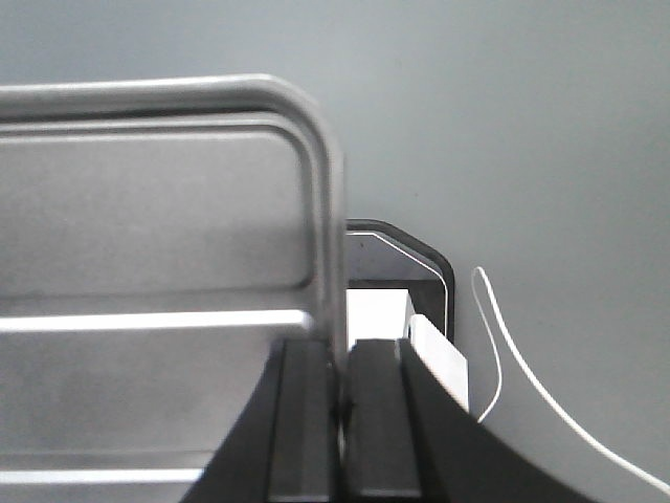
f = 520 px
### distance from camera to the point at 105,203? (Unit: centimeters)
I'd say 11.1 centimeters.

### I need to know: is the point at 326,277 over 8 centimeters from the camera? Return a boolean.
true

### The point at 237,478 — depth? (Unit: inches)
It's roughly 2.8 inches from the lens.

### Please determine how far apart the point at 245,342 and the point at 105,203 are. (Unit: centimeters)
4.3 centimeters or so.

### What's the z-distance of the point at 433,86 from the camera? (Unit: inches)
I'd say 35.1 inches.

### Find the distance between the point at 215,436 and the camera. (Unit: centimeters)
That's 13.3 centimeters.

